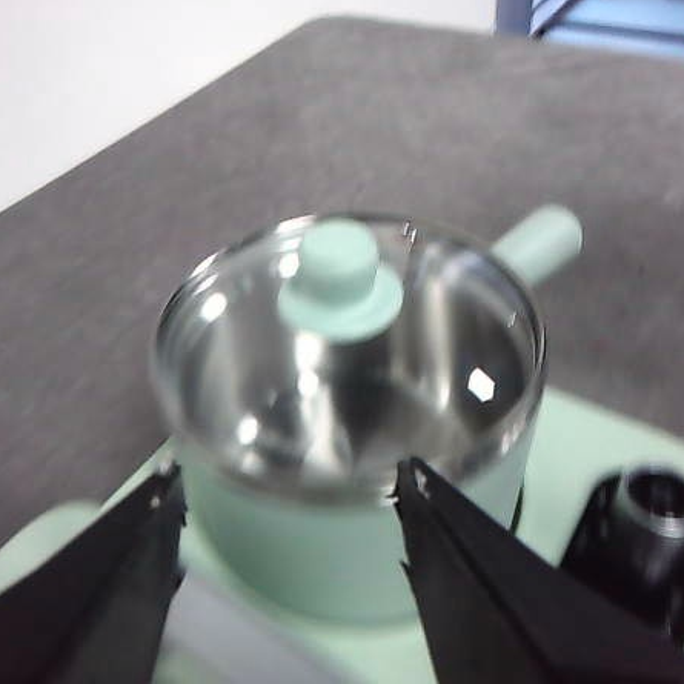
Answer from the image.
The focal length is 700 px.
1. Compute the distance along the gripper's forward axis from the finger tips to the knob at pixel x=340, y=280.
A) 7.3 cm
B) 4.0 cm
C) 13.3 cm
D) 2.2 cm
C
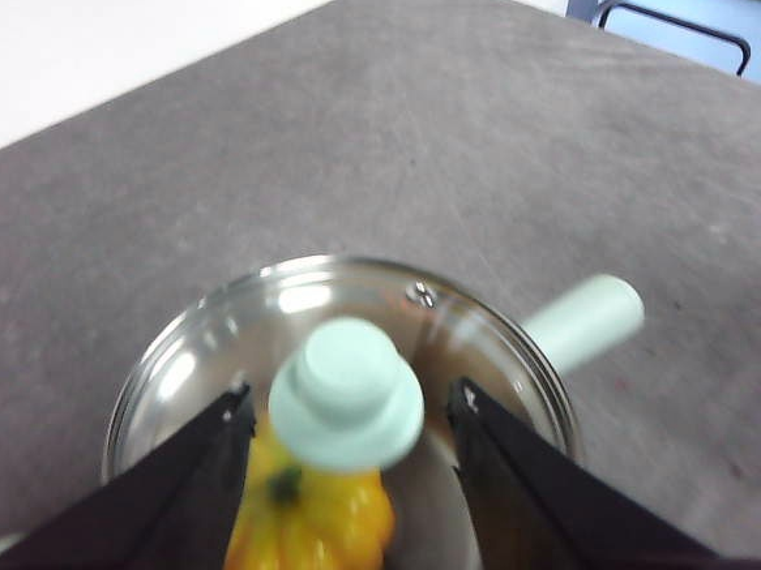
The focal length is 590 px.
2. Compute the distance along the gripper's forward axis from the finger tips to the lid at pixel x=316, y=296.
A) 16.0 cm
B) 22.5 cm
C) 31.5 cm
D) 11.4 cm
D
